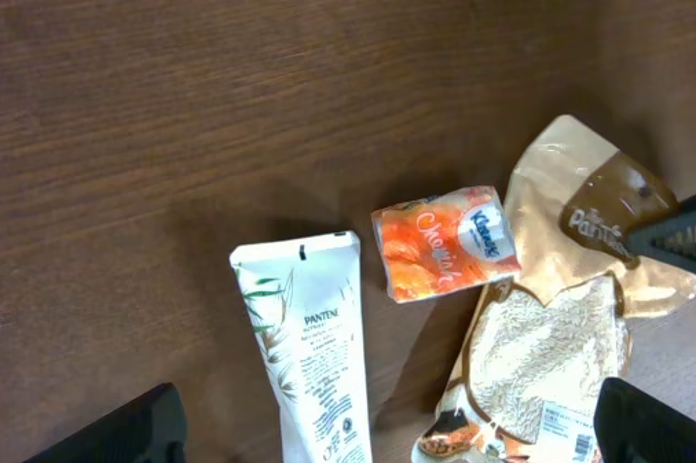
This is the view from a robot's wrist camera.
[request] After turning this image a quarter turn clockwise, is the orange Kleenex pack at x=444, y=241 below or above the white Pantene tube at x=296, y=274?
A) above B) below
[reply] B) below
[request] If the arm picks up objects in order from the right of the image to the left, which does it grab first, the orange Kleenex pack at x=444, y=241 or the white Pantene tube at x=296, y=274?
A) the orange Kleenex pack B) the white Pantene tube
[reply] A) the orange Kleenex pack
